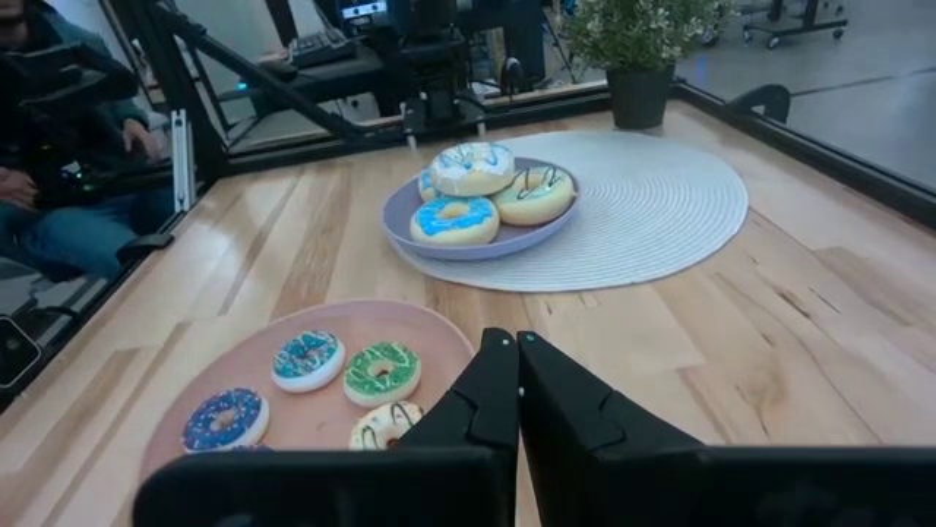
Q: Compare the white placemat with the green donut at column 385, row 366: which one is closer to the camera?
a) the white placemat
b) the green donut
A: b
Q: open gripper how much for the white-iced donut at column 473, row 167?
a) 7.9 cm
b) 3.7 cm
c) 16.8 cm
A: a
